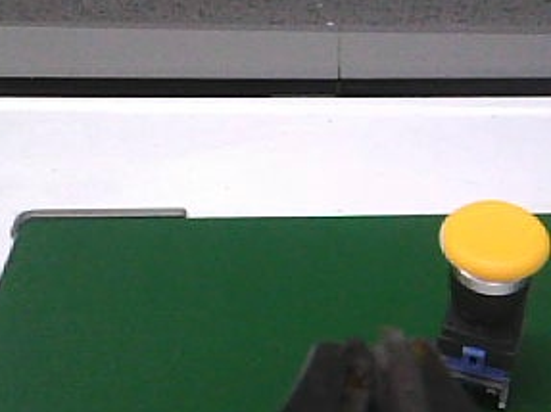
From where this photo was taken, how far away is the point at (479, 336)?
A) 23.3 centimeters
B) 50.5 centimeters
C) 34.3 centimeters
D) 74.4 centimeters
C)

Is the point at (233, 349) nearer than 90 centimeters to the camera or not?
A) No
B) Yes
B)

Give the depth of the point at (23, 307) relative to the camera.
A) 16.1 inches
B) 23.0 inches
A)

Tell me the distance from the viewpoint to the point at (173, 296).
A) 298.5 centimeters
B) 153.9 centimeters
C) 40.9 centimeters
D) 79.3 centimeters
C)

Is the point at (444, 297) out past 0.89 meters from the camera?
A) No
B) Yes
A)

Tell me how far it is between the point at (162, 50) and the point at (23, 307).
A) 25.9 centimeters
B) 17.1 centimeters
A)

